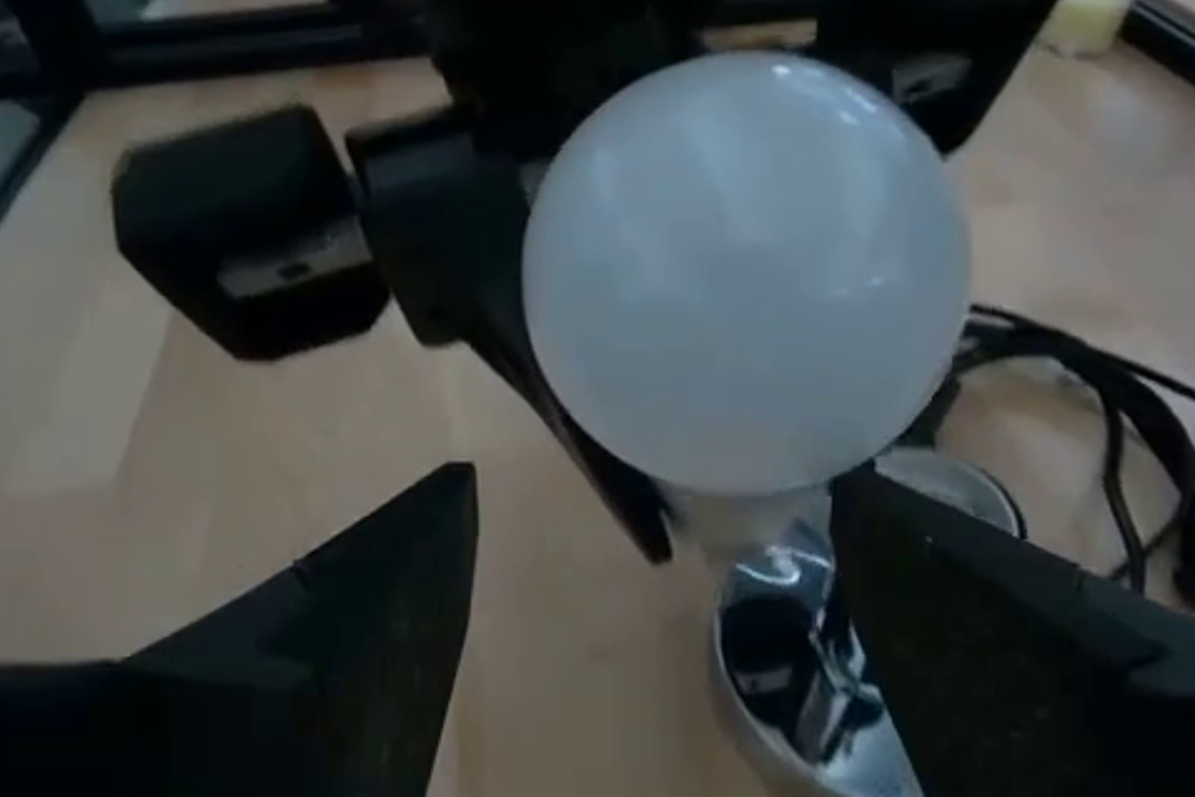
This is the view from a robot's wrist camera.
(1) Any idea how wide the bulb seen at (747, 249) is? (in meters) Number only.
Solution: 0.053
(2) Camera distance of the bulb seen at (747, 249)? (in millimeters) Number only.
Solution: 91
